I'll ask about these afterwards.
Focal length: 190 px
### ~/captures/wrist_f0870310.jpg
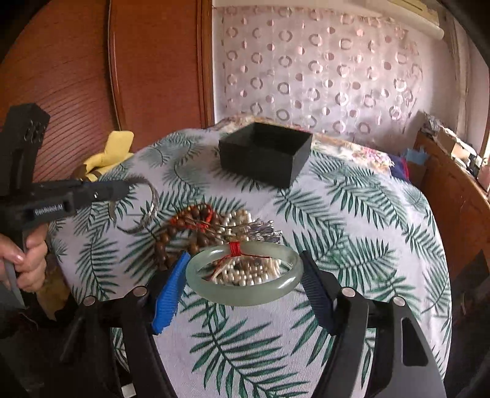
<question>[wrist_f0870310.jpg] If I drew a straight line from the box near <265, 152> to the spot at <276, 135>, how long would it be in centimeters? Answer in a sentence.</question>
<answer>The box near <265, 152> and the spot at <276, 135> sit about 12.3cm from each other.</answer>
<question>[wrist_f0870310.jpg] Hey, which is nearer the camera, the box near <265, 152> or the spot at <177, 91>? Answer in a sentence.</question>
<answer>Comparing how far the box near <265, 152> and the spot at <177, 91> are from the camera, the nearer is the box near <265, 152>.</answer>
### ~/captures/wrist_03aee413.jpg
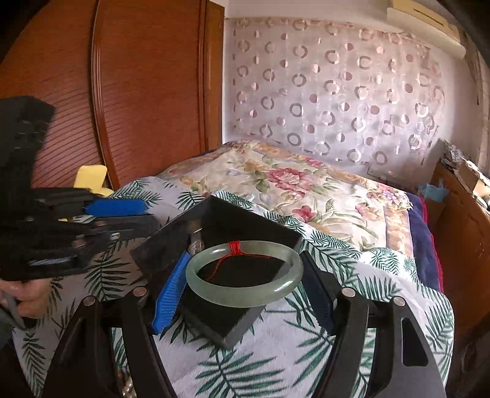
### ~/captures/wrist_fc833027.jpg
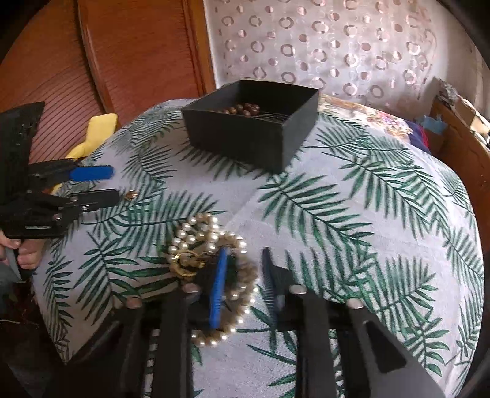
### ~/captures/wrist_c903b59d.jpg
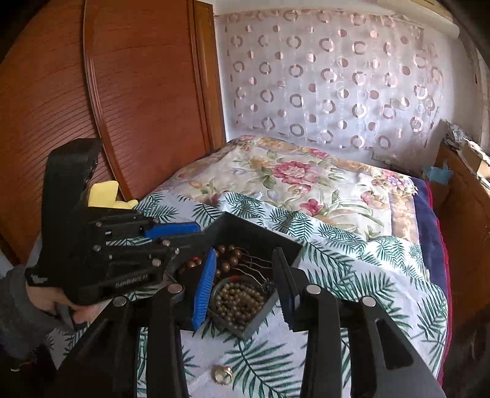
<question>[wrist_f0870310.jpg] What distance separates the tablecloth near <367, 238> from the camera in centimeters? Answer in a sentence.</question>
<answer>The z-distance from the camera to the tablecloth near <367, 238> is 20.6cm.</answer>
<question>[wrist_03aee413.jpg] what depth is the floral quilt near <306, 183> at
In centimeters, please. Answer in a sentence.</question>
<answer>The z-distance from the camera to the floral quilt near <306, 183> is 96.5cm.</answer>
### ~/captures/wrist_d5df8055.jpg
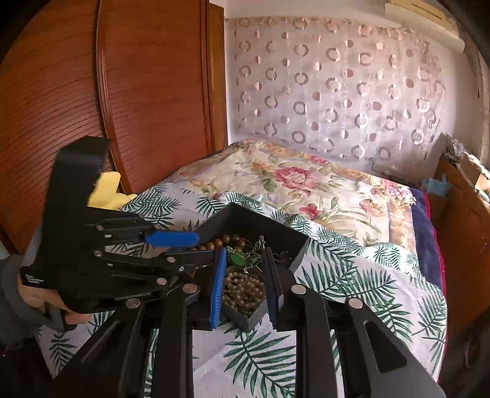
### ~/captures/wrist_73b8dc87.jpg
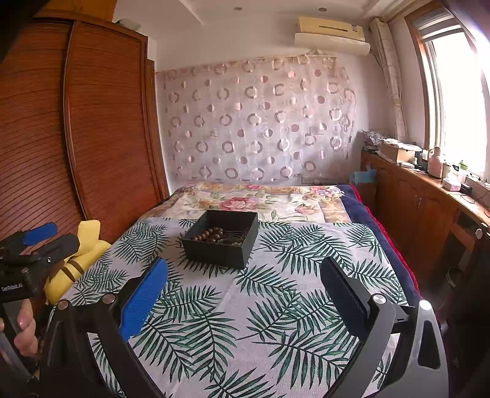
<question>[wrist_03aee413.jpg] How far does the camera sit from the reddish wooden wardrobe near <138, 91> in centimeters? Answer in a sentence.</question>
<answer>Measured from the camera, the reddish wooden wardrobe near <138, 91> is 70.1cm away.</answer>
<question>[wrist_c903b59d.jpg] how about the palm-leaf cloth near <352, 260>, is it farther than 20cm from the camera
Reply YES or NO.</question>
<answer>YES</answer>
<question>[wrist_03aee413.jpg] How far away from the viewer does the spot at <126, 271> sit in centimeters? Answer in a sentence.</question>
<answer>Seen from the camera, the spot at <126, 271> lies at a depth of 20.2cm.</answer>
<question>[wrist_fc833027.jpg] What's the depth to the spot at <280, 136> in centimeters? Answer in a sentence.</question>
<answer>The range from the camera to the spot at <280, 136> is 14.8cm.</answer>
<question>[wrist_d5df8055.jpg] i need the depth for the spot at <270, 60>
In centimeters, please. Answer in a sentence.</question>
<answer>The spot at <270, 60> has a depth from the camera of 150.8cm.</answer>
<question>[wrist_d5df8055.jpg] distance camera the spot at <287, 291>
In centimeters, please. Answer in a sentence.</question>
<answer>The camera sees the spot at <287, 291> at a depth of 7.7cm.</answer>
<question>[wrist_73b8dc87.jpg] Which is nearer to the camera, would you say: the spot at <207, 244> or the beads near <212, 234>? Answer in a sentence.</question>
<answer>In the comparison between the spot at <207, 244> and the beads near <212, 234>, the closer to the camera is the spot at <207, 244>.</answer>
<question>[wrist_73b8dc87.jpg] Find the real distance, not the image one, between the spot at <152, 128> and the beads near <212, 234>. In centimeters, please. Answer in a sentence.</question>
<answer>The spot at <152, 128> and the beads near <212, 234> sit about 126.6cm from each other.</answer>
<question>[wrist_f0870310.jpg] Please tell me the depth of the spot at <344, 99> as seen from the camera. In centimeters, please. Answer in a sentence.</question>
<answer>The distance from the camera to the spot at <344, 99> is 151.4cm.</answer>
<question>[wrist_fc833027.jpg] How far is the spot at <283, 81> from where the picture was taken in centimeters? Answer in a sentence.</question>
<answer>The distance between the lens and the spot at <283, 81> is 165.2cm.</answer>
